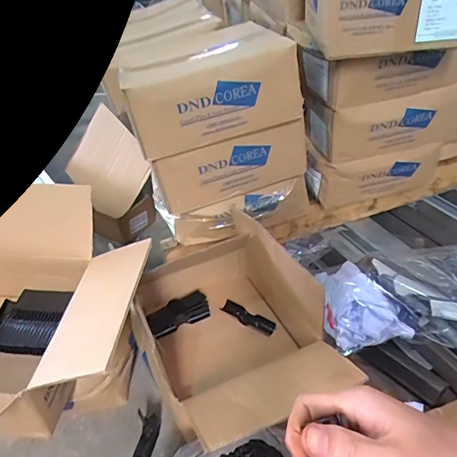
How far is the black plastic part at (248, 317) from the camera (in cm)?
88.6
